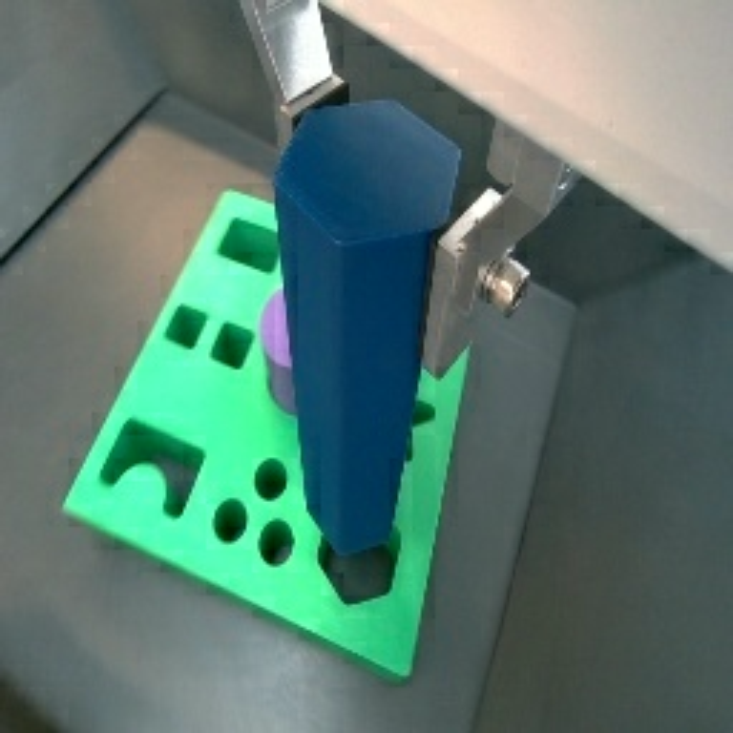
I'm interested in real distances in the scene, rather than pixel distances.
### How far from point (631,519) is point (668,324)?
13.0 centimetres.

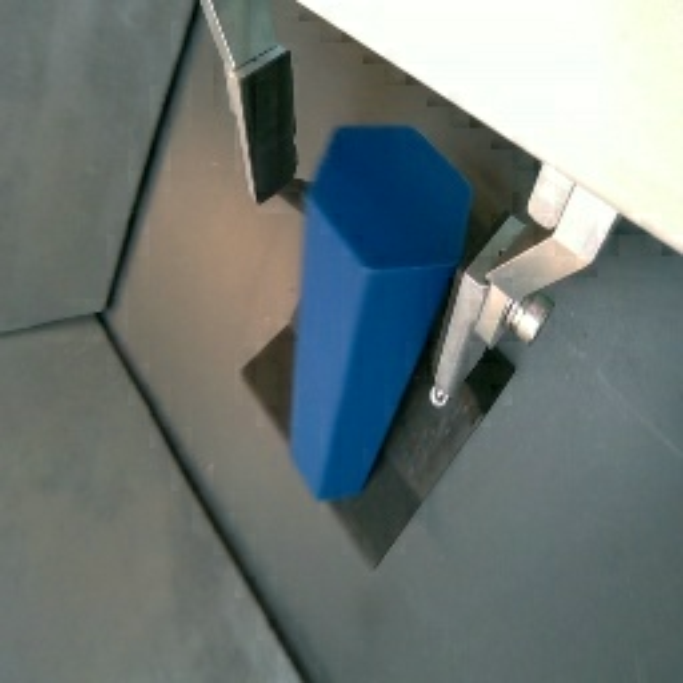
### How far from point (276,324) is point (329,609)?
15.6 centimetres.

